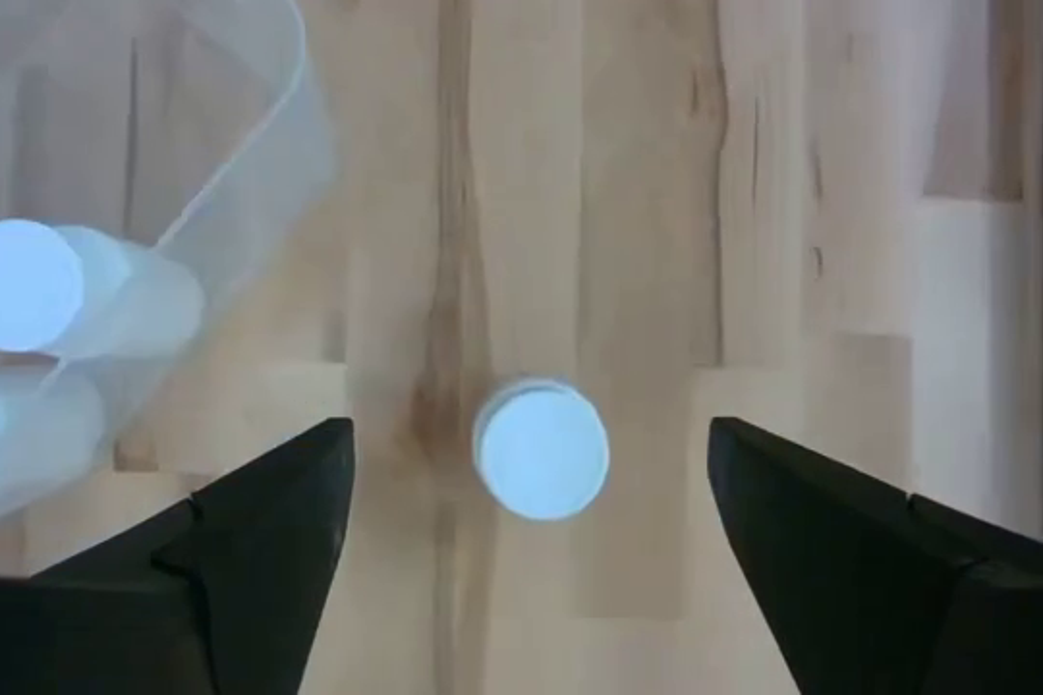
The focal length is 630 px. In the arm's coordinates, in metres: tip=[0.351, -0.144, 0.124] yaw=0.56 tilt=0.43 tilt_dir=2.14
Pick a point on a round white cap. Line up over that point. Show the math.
Round white cap: pixel (539, 446)
Where the gripper would land: (527, 433)
Gap right in the picture: about 0.004 m
Gap up in the picture: about -0.004 m
Picture right, in the arm's axes = (cos(yaw), sin(yaw)) = (cos(0.56), sin(0.56)) = (0.847, 0.531)
Picture up, in the arm's axes = (-sin(yaw), cos(yaw)) = (-0.531, 0.847)
Move = gap right * picture right + gap up * picture up = 0.004 * (0.847, 0.531) + (-0.004) * (-0.531, 0.847) = (0.006, -0.001) m
Target = tip + move = (0.351, -0.144) + (0.006, -0.001) = (0.357, -0.145) m
Distance to move = sqrt(0.006^2 + (-0.001)^2) = 0.006 m
Lined up to begin with (within 0.02 m)? 0.006 < 0.02, so yes
